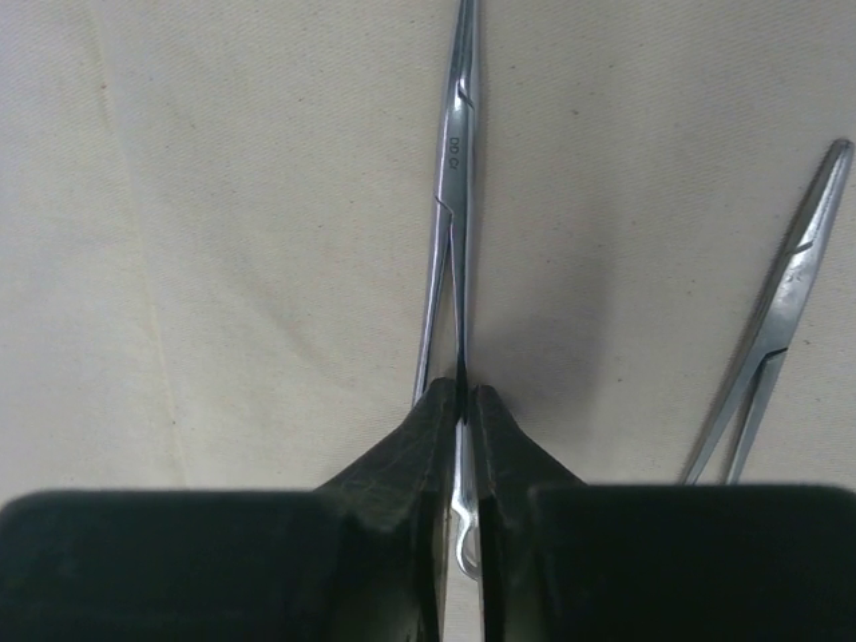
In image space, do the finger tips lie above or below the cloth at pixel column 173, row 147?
Below.
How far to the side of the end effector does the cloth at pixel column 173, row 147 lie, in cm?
Left: 6.7 cm.
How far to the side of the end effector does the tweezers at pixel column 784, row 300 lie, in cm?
Right: 6.7 cm.
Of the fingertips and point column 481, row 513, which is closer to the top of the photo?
The fingertips.
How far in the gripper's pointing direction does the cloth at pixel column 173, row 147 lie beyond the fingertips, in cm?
3.7 cm.
